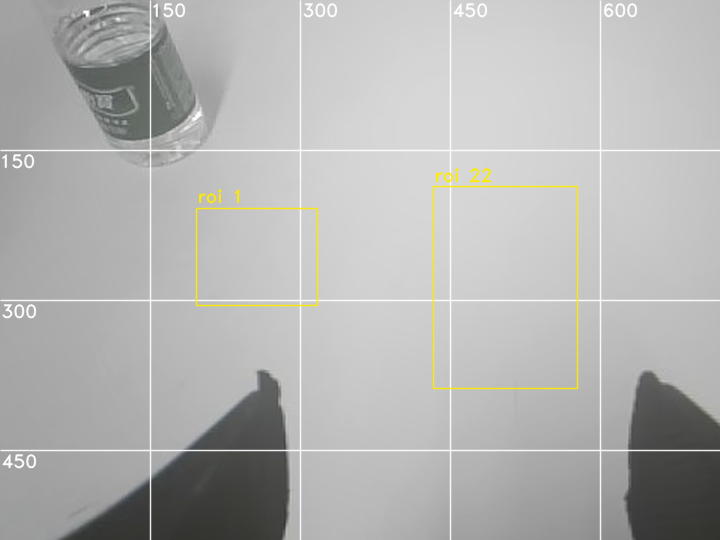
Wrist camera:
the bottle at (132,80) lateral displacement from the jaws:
Left 171 mm.
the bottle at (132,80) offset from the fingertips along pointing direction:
318 mm.
